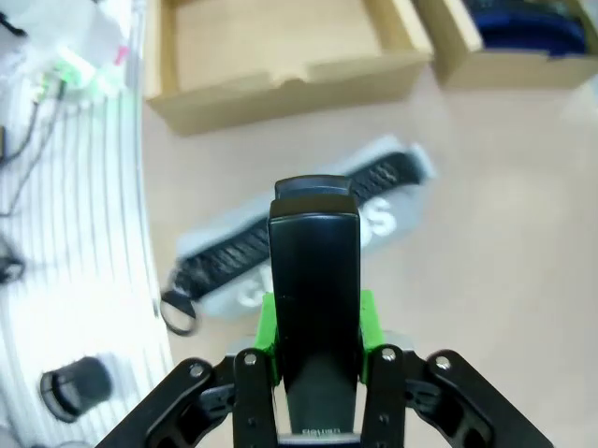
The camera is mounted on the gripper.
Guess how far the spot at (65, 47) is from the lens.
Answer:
Around 396mm
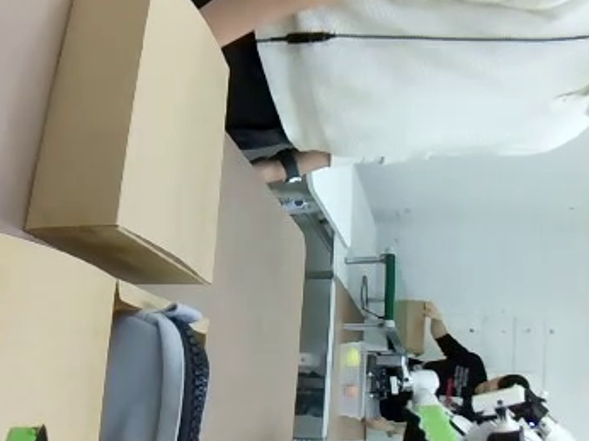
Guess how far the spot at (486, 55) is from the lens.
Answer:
Around 797mm
